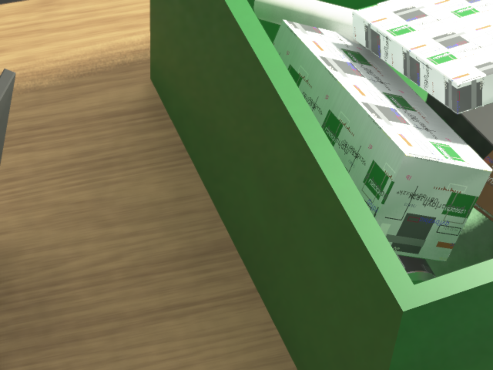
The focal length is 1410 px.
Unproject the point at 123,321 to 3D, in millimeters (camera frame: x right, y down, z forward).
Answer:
(-89, 99, 1025)

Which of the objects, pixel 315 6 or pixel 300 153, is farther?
pixel 315 6

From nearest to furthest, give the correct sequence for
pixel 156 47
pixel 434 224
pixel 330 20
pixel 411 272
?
pixel 434 224 < pixel 411 272 < pixel 330 20 < pixel 156 47

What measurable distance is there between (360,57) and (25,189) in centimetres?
28.5

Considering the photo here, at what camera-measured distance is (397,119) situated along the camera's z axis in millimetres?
911

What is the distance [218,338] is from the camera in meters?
1.020

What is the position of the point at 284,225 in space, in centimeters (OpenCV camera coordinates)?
(2.5, 2.7, 93.8)

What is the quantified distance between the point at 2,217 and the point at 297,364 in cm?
25.6

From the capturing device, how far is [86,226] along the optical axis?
3.530 ft

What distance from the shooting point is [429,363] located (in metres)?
0.842

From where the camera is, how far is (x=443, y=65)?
2.997 ft

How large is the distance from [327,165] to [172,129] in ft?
1.053

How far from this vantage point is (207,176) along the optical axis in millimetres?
1089

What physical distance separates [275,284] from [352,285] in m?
0.160

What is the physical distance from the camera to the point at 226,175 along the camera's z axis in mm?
1036

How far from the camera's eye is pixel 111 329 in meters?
1.020

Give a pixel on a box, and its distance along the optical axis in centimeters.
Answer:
(386, 140), 88.0 centimeters

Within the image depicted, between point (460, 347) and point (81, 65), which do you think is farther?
point (81, 65)
